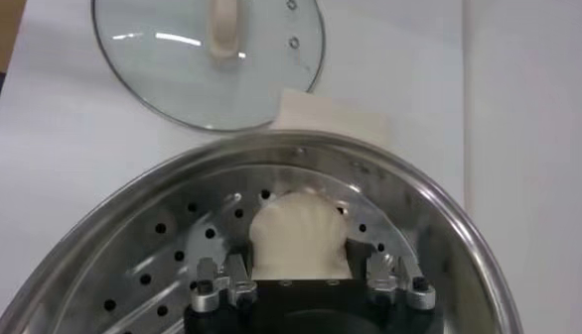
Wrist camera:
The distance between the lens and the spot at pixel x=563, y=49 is 0.507m.
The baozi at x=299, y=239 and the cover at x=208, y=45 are 0.291m apart.
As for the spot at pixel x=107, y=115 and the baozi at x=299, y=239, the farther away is the spot at pixel x=107, y=115.
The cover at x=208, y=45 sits 0.408m from the camera.
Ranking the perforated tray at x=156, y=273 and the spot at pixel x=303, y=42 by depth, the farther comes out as the spot at pixel x=303, y=42.
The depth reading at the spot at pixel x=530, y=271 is 0.459m.
